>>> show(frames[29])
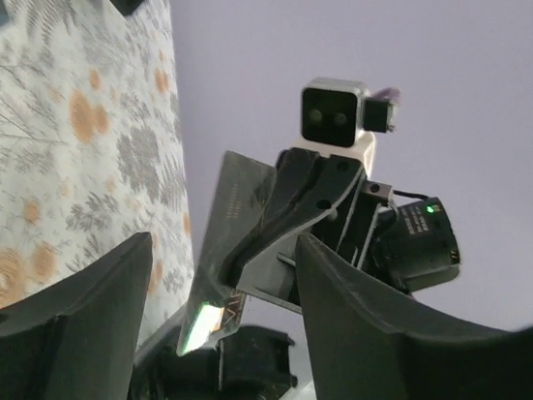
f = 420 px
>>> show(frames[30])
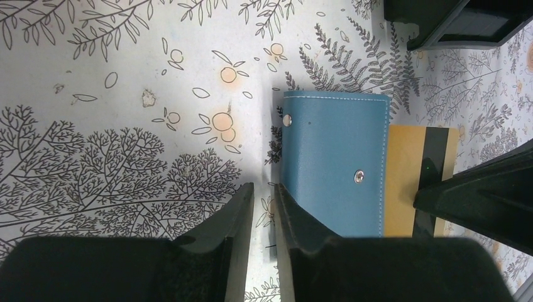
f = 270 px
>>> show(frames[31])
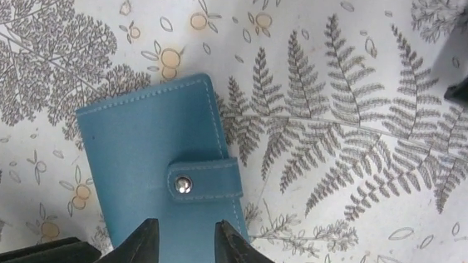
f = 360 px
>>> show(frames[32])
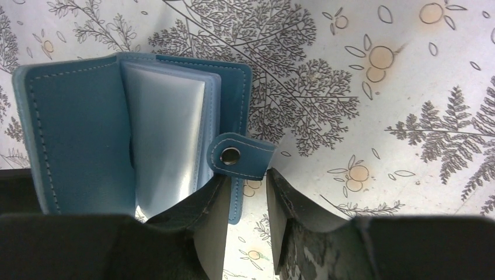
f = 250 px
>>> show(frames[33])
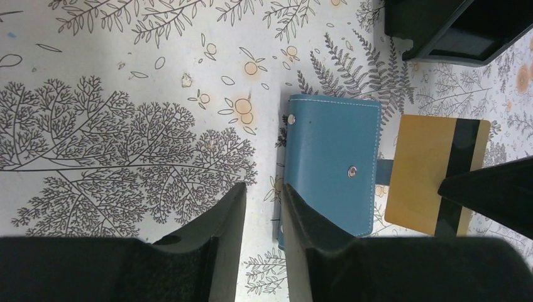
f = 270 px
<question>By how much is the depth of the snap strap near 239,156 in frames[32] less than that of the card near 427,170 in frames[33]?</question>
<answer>6.7 cm</answer>
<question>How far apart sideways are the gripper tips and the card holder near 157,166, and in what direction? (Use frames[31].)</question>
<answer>1.6 cm left</answer>
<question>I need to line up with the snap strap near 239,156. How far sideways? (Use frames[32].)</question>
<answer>0.4 cm left</answer>
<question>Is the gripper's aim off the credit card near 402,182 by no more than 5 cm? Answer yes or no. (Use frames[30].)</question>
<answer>no</answer>
